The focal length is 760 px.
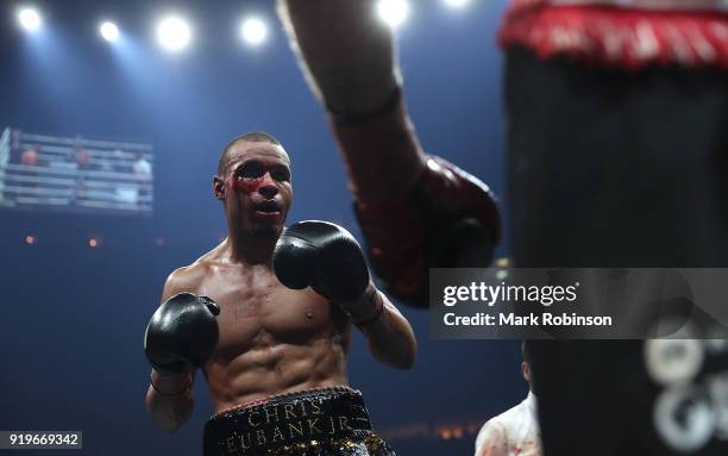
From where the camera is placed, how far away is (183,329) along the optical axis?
2338mm

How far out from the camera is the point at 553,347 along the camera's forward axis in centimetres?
79

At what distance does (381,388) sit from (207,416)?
189cm

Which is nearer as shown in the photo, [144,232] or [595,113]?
[595,113]

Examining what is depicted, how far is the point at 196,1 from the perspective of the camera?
739 cm

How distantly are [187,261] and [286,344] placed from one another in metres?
5.40

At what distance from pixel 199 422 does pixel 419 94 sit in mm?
4087

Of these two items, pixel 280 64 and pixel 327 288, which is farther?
pixel 280 64

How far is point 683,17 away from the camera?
762 mm

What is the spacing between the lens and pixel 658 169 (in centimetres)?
72

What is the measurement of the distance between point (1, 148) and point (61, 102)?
2.38 feet

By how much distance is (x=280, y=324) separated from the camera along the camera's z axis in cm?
267

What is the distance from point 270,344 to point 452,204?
1.74 meters

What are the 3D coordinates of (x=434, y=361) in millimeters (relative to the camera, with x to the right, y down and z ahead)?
(779, 1466, 8406)

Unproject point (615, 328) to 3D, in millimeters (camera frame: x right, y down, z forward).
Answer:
(250, 99, 760)

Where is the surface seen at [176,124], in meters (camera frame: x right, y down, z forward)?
(-1.91, -1.05, 7.77)

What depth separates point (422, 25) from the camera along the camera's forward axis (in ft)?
24.9

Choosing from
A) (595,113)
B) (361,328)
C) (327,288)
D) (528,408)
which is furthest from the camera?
(528,408)

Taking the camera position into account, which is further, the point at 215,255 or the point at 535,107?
the point at 215,255

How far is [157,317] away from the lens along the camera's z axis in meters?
2.40

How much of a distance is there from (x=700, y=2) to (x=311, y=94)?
7491mm

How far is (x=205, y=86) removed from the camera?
775 cm

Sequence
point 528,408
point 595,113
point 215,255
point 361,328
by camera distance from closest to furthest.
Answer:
point 595,113
point 361,328
point 215,255
point 528,408
